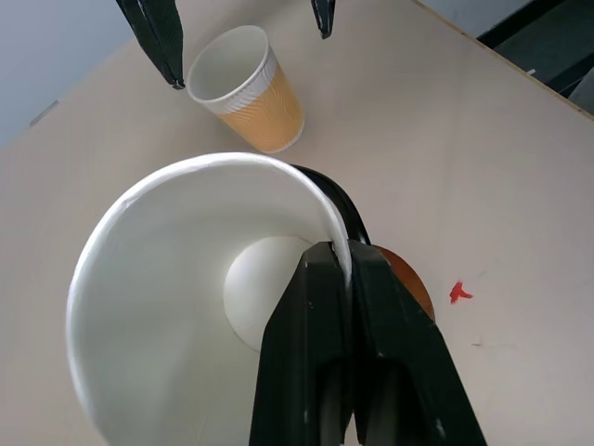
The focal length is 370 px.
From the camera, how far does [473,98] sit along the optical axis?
0.266 m

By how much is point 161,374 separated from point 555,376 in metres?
0.197

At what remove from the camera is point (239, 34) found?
0.913 ft

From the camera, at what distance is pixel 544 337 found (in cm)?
19.5

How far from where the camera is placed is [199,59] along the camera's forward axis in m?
0.282

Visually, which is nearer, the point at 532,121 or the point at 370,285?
the point at 370,285

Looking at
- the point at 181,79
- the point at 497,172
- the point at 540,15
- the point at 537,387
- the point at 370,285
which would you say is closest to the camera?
the point at 370,285

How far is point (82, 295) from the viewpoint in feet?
0.271

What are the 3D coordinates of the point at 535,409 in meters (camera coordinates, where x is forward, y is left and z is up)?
(0.185, -0.123, -0.096)

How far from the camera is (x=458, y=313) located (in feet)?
0.712

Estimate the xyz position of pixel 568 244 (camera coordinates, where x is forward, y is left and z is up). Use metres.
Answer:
(0.207, -0.156, -0.012)

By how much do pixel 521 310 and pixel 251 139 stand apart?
0.233 m

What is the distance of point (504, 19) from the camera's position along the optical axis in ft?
3.139

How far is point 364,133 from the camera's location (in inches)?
11.62

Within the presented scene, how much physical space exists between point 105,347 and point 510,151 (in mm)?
256

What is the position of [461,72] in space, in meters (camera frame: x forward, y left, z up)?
(0.278, -0.127, 0.117)

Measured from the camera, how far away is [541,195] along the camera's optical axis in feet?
0.730

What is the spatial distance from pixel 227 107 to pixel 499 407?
0.253 metres

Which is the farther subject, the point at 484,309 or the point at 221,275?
the point at 484,309

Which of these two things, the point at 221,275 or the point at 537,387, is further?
the point at 537,387

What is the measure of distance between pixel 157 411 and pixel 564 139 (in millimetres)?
268

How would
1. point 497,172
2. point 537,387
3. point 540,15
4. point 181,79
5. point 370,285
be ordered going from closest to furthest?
point 370,285 → point 181,79 → point 537,387 → point 497,172 → point 540,15
